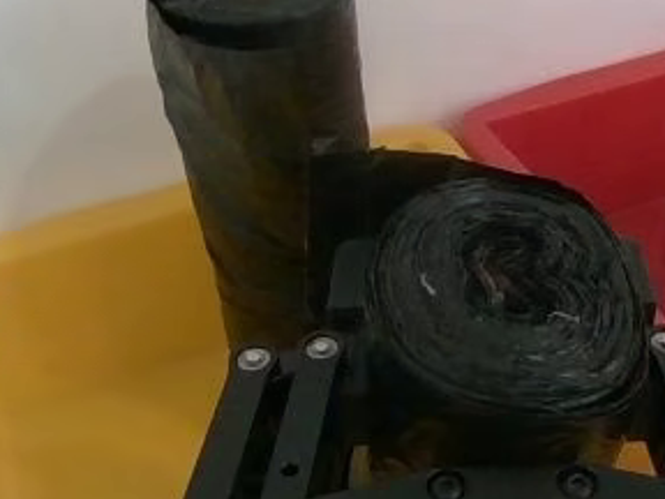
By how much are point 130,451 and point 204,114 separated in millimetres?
148

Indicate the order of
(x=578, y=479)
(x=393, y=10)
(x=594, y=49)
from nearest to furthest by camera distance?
(x=578, y=479), (x=393, y=10), (x=594, y=49)

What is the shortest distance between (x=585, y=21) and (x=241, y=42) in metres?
0.181

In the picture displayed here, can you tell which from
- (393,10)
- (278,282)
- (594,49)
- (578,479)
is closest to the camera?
(578,479)

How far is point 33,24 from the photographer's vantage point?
25.0 cm

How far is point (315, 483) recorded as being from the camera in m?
0.131

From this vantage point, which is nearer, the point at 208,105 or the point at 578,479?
the point at 578,479

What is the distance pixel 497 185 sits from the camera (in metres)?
0.154

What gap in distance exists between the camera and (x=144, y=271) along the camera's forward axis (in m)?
0.315

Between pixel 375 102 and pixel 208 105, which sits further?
pixel 375 102

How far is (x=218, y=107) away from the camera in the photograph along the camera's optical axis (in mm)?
208

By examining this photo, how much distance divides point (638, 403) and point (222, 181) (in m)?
0.121

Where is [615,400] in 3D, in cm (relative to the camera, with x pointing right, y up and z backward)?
(4.2, -2.2, -13.1)

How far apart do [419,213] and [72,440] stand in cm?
20.9

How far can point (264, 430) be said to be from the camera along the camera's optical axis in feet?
0.471

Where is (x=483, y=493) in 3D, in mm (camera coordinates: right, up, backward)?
(19, -30, -113)

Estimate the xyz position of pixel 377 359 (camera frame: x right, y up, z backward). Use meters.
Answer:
(0.007, -0.017, -0.142)

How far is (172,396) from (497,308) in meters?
0.211

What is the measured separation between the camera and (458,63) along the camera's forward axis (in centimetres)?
31.7

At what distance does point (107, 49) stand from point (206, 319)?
109mm

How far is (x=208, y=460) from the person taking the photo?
0.446 feet

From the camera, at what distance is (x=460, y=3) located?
0.988 ft
